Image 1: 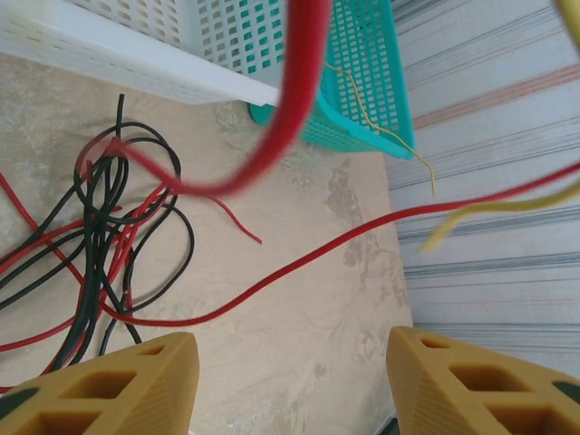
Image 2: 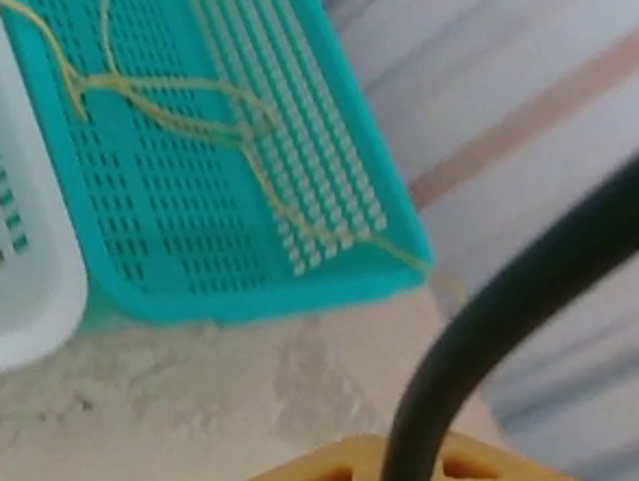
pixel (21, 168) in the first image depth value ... 21 cm
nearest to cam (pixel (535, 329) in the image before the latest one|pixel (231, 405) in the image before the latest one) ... Pixel (231, 405) in the image before the latest one
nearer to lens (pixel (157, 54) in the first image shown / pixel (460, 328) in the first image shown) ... Pixel (157, 54) in the first image shown
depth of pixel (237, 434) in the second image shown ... 52 cm
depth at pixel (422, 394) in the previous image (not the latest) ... 7 cm
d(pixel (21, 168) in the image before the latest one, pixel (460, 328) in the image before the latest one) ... 73 cm
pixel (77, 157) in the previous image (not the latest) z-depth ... 24 cm
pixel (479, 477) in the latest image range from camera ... 8 cm
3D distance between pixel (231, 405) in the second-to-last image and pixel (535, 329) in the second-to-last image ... 57 cm
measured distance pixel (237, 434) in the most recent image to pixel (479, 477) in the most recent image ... 45 cm
